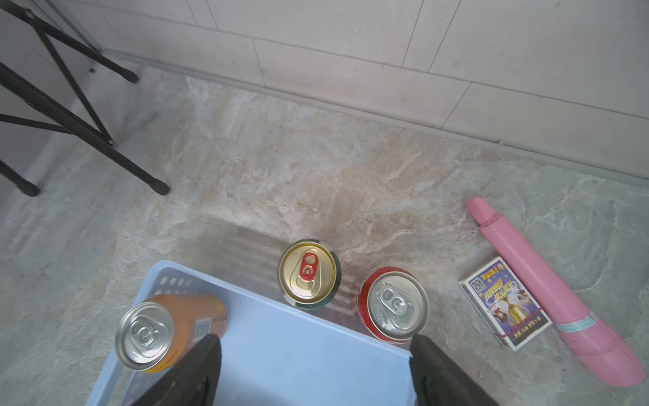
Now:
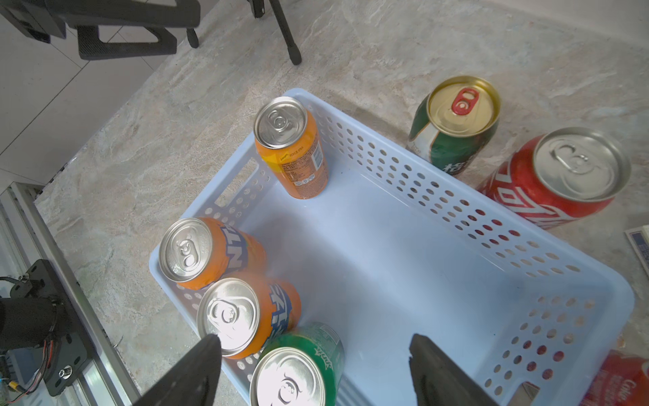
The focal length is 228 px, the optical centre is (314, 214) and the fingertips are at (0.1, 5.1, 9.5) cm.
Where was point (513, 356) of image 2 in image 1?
out of view
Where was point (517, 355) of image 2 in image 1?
out of view
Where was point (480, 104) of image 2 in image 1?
[321, 266]
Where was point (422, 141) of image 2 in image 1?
[289, 299]
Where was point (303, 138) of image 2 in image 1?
[176, 337]
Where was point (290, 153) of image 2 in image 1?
[165, 361]
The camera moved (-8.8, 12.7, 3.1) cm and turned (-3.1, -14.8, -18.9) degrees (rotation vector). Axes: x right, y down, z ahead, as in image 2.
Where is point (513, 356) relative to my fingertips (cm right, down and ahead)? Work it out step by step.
In image 1: out of view, so can't triangulate
Depth ≈ 19.8 cm
Right of the camera ≈ 17.4 cm
Down from the camera ≈ 11.5 cm
Offset = (right, down, depth) − fingertips = (17.4, 11.5, 19.8) − (0.1, 5.1, 9.5) = (17.3, 6.4, 10.3) cm
Between the fingers? no
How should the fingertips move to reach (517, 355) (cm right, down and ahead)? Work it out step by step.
In image 1: out of view, so can't triangulate
Depth ≈ 19.5 cm
Right of the camera ≈ 17.5 cm
Down from the camera ≈ 11.2 cm
Offset = (right, down, depth) − fingertips = (17.5, 11.2, 19.5) − (0.1, 5.1, 9.5) = (17.4, 6.1, 10.0) cm
Between the fingers? no
